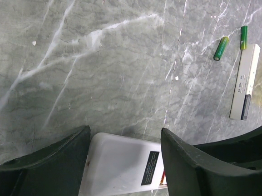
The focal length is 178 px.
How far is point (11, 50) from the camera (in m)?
0.110
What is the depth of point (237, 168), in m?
0.070
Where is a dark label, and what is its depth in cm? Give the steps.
Location: (150, 168)
Endpoints: (145, 184), (155, 151)
Size in the image = √((155 - 145)² + (184 - 151)²) = 34 px
Actual size ≈ 3.7 cm
Depth = focal length × actual size / size in the image = 178 × 3.7 / 34 = 19.4 cm
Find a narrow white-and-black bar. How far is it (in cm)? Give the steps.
Location: (245, 81)
Endpoints: (238, 119), (252, 44)
Size in the image = √((252 - 238)² + (119 - 44)²) = 76 px
Actual size ≈ 14.9 cm
Depth = focal length × actual size / size in the image = 178 × 14.9 / 76 = 34.9 cm
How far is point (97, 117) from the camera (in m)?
0.158
